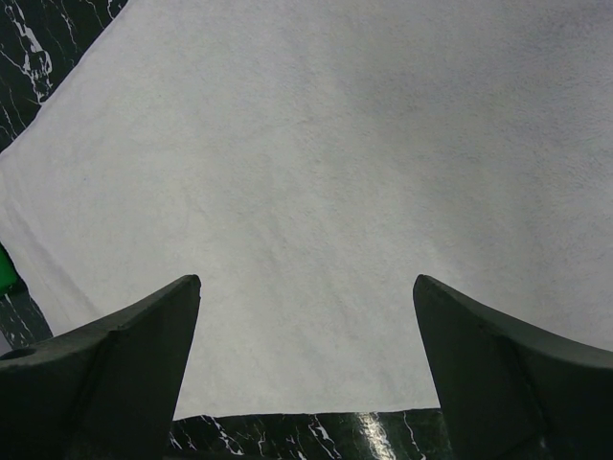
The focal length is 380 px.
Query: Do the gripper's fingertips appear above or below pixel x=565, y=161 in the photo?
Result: Below.
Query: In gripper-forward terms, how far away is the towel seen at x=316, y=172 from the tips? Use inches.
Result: About 5.2 in.
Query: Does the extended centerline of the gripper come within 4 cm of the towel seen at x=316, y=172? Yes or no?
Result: No.
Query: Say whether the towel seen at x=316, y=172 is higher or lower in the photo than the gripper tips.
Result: Higher.
